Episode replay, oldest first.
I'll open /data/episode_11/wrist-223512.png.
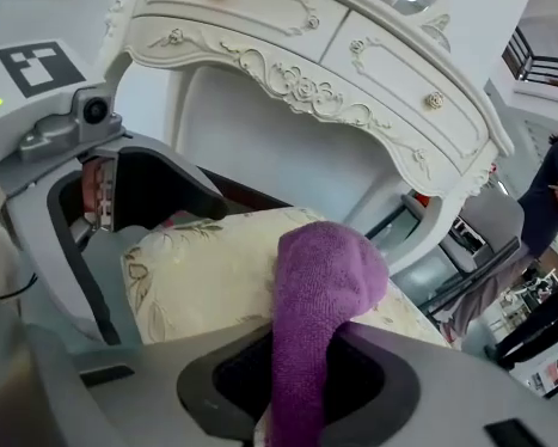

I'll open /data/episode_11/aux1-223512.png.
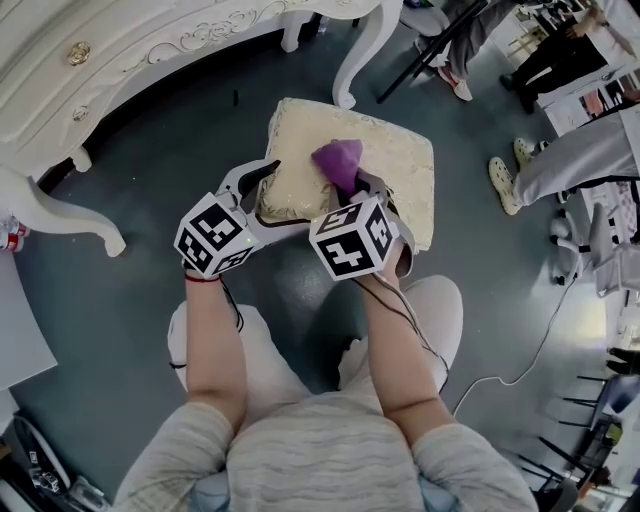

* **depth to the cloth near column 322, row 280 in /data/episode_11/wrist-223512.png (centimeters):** 9.5
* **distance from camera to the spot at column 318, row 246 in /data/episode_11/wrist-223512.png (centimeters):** 10.8
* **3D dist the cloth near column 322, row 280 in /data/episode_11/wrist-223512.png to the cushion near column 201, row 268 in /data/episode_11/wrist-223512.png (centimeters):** 8.2
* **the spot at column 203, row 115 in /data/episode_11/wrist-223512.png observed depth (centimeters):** 67.3
